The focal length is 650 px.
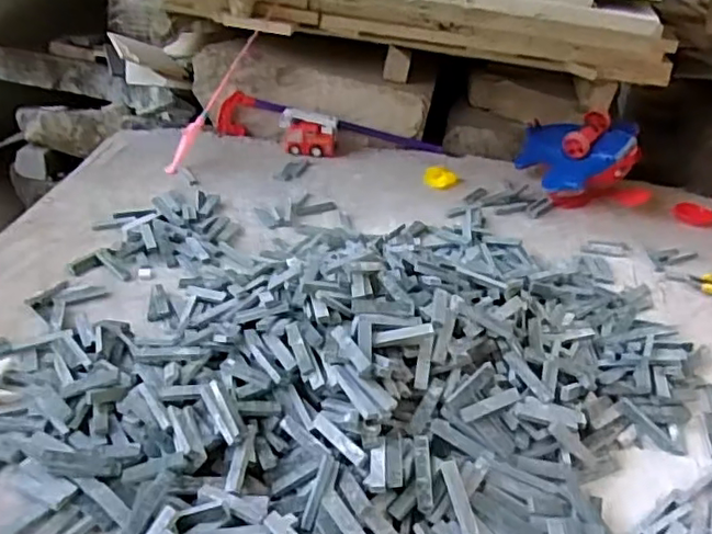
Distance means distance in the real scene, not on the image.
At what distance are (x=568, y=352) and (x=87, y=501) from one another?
1.654 feet

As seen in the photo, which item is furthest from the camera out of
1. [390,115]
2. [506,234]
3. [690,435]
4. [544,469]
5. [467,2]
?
[390,115]

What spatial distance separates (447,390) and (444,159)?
23.52 inches

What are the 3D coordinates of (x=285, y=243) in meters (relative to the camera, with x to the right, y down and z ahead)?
(-0.096, -0.031, 0.890)

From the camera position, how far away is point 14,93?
167.5 centimetres

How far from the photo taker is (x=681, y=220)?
1.005 metres

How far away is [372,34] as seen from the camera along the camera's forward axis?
1.086m

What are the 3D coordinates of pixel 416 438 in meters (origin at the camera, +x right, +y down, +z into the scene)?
(0.054, 0.154, 0.587)

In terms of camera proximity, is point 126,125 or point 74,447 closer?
point 74,447

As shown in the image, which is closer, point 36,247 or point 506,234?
point 36,247

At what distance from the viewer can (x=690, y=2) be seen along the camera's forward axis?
1.375 metres

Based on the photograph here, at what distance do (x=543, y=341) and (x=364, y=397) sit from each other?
0.718 ft

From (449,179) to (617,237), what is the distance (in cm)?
27.6

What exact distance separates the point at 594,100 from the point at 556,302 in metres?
0.457

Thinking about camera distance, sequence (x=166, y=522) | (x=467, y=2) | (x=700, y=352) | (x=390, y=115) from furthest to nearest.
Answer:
(x=390, y=115) > (x=467, y=2) > (x=700, y=352) > (x=166, y=522)

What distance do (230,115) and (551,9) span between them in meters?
0.571

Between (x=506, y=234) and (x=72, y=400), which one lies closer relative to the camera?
(x=72, y=400)

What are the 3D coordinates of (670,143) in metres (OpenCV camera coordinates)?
(0.784, -0.309, 1.615)

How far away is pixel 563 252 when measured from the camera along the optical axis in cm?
92.5

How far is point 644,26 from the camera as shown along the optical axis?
2.652 ft

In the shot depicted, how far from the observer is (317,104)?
114.0cm

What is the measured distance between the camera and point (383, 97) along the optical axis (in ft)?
3.637

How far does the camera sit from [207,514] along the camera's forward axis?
1.762 ft
